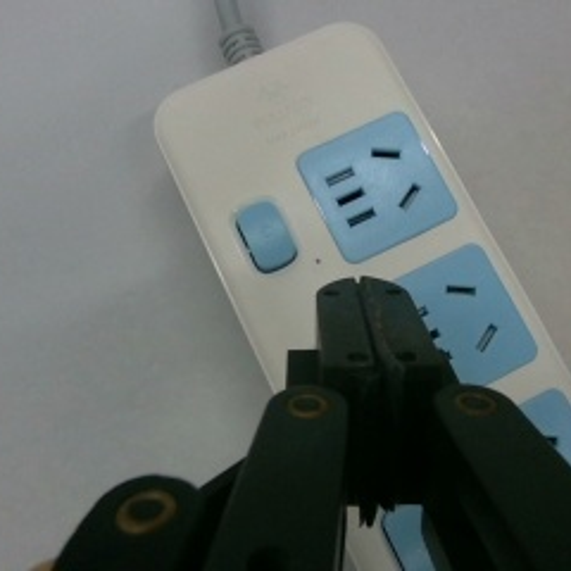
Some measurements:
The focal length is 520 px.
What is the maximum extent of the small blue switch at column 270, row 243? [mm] 18 mm.
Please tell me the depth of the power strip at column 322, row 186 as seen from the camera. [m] 0.139 m.
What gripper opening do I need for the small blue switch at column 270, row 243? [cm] 1.2 cm.
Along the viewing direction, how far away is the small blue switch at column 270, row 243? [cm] 13.5 cm.
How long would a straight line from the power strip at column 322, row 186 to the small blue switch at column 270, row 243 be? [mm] 21 mm.
